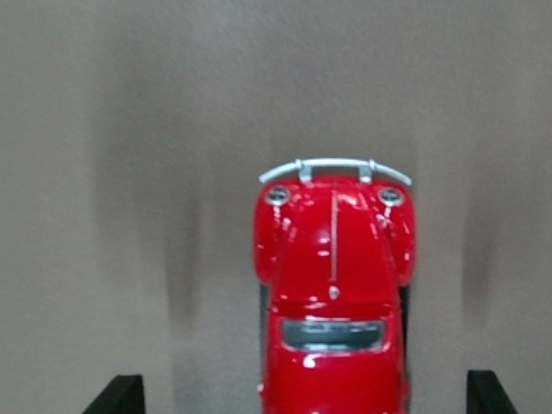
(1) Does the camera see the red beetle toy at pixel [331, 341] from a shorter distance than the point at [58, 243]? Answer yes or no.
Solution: yes
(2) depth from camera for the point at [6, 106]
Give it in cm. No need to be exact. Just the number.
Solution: 17
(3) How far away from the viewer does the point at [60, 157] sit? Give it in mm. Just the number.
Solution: 171
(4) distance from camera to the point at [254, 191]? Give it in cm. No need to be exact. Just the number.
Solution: 17
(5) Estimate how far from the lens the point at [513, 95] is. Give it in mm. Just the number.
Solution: 153
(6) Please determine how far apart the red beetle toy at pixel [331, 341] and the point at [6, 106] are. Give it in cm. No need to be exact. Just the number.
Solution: 12
